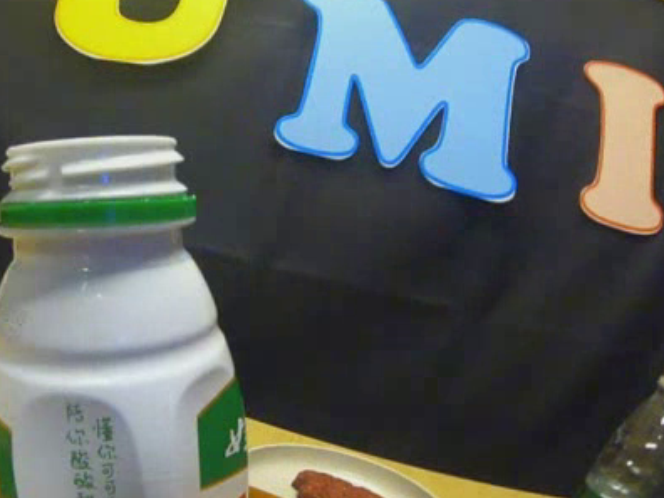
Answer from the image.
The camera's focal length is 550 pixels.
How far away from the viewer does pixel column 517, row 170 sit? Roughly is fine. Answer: 0.72 m.
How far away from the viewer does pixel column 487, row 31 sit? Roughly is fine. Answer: 0.72 m.
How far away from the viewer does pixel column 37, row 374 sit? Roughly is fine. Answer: 0.08 m.
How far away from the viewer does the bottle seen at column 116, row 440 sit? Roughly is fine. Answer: 0.08 m.
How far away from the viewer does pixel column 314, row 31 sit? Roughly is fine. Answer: 0.71 m.
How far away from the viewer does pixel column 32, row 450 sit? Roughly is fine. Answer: 0.08 m.
